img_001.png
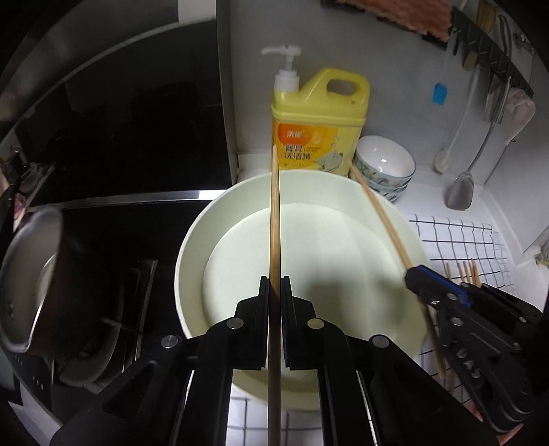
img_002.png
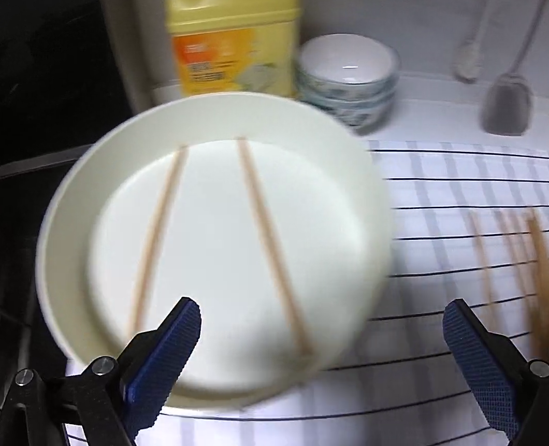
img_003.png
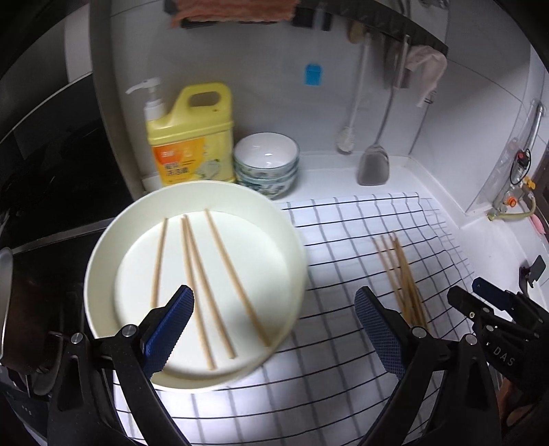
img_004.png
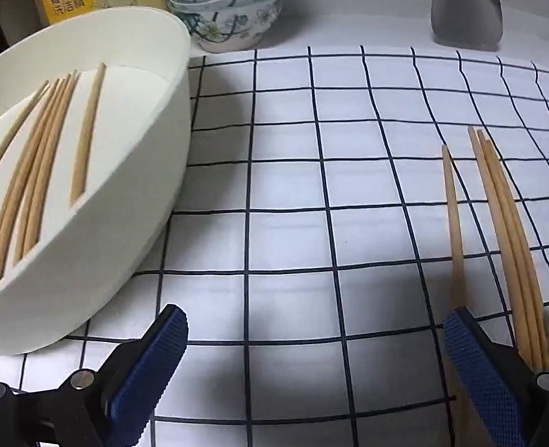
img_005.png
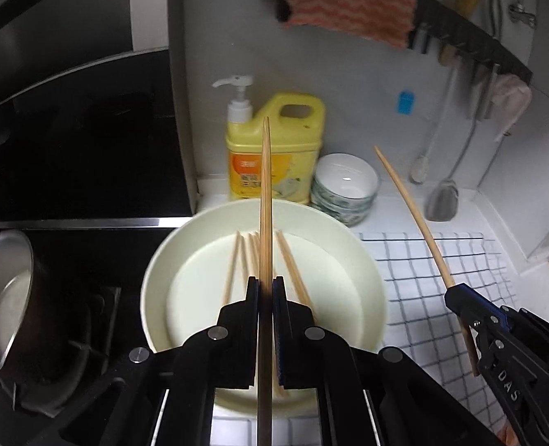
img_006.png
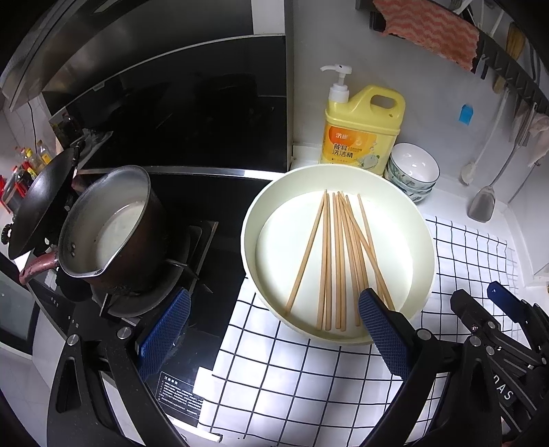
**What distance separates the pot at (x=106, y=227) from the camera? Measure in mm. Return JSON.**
{"result_mm": 304}

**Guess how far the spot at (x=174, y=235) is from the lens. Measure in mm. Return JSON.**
{"result_mm": 315}

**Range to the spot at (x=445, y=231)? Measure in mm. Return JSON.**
{"result_mm": 346}

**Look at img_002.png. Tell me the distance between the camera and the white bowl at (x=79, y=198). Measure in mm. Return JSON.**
{"result_mm": 268}

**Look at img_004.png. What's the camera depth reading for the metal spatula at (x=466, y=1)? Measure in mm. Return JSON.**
{"result_mm": 269}

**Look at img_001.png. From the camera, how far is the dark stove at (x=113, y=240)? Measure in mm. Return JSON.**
{"result_mm": 306}

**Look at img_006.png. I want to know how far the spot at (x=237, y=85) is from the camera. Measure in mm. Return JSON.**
{"result_mm": 293}

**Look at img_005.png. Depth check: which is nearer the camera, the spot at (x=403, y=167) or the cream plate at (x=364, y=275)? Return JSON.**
{"result": "cream plate at (x=364, y=275)"}

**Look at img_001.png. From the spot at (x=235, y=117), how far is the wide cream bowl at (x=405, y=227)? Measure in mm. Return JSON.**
{"result_mm": 330}

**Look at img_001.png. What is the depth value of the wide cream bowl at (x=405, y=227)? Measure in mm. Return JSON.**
{"result_mm": 244}

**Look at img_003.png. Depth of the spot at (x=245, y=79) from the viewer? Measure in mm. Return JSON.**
{"result_mm": 309}

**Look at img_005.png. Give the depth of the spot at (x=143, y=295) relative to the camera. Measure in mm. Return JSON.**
{"result_mm": 246}

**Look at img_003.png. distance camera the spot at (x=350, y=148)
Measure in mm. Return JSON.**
{"result_mm": 462}

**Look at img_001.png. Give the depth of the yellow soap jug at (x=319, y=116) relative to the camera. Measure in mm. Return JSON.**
{"result_mm": 250}

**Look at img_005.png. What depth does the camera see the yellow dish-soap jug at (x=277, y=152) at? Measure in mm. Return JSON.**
{"result_mm": 347}

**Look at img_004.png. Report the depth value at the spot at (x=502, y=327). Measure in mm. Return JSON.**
{"result_mm": 153}

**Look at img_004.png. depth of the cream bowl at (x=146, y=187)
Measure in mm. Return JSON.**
{"result_mm": 152}

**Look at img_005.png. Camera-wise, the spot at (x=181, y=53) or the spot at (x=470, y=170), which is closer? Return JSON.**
{"result": "spot at (x=181, y=53)"}

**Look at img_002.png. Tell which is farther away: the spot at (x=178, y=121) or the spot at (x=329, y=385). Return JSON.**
{"result": "spot at (x=178, y=121)"}

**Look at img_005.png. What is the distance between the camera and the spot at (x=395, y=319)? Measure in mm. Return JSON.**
{"result_mm": 335}

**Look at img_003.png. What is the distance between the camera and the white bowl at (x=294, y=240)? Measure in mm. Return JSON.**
{"result_mm": 259}

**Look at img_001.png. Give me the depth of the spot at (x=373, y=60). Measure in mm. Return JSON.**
{"result_mm": 236}

